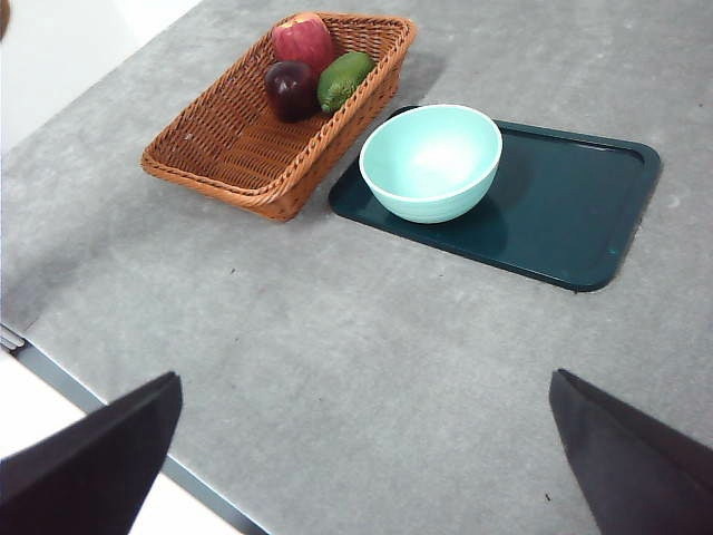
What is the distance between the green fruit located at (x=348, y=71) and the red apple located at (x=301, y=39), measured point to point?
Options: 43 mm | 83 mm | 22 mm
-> 83 mm
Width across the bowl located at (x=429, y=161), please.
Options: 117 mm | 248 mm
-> 117 mm
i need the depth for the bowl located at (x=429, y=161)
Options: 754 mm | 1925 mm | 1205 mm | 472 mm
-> 472 mm
